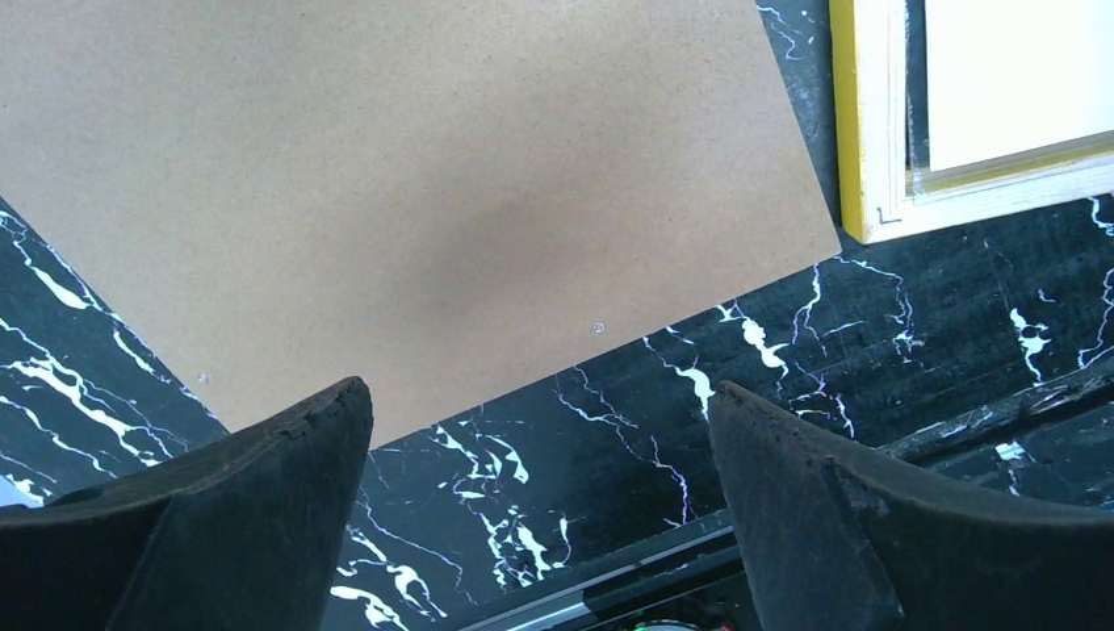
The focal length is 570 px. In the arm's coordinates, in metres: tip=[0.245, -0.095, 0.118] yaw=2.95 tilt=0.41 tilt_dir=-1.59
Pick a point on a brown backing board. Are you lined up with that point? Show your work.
Brown backing board: pixel (373, 189)
Where the gripper would land: (558, 255)
Error right in the picture ≈ -0.076 m
Error up in the picture ≈ 0.027 m
Picture right, in the arm's axes = (cos(yaw), sin(yaw)) = (cos(2.95), sin(2.95)) = (-0.982, 0.190)
Picture up, in the arm's axes = (-sin(yaw), cos(yaw)) = (-0.190, -0.982)
Move = error right × picture right + error up × picture up = -0.076 × (-0.982, 0.190) + 0.027 × (-0.190, -0.982) = (0.070, -0.041) m
New position = tip + move = (0.245, -0.095) + (0.070, -0.041) = (0.315, -0.136) m
Length of the move = √(0.070² + (-0.041)²) = 0.081 m
Lined up (within 0.02 m)? 0.081 ≥ 0.02, so no
